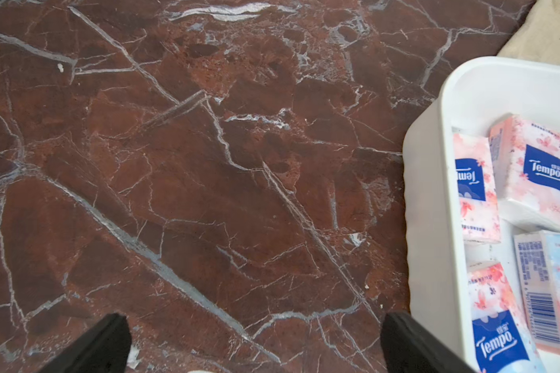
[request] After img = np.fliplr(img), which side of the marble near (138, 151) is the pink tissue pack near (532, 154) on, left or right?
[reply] left
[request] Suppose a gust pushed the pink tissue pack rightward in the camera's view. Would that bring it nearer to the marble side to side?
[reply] no
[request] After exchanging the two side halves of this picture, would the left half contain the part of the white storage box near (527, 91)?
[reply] yes
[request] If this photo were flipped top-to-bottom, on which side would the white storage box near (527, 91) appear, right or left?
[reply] right
